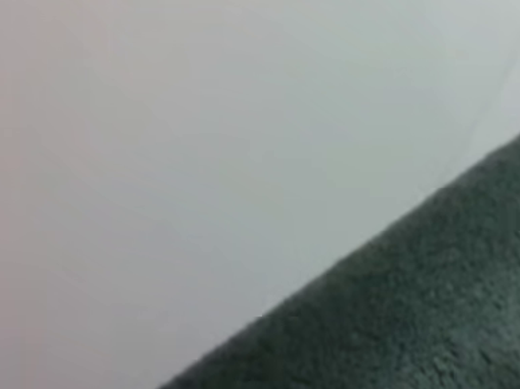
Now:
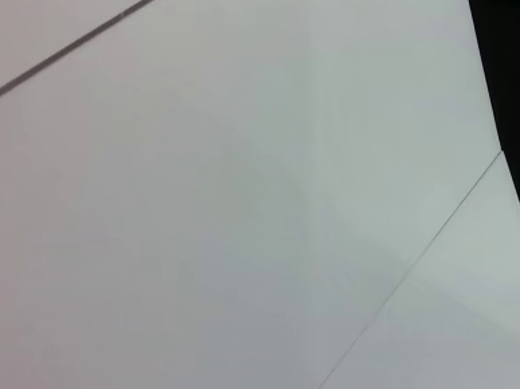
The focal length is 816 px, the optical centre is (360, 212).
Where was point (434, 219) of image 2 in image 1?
out of view
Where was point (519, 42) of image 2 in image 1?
out of view
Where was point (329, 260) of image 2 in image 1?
out of view
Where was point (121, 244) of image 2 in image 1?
out of view
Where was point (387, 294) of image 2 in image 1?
out of view
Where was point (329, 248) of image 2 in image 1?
out of view
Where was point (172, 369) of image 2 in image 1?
[318, 121]
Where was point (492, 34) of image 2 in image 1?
out of view
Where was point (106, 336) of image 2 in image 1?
[247, 91]
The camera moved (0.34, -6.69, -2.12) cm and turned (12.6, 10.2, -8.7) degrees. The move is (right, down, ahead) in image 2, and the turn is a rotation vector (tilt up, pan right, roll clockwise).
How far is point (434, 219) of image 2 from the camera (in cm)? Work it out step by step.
In image 1: out of view, so can't triangulate
Depth by eye ≈ 89.3 cm
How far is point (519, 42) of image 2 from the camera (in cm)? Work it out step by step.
In image 1: out of view, so can't triangulate
Depth by eye ≈ 227.2 cm
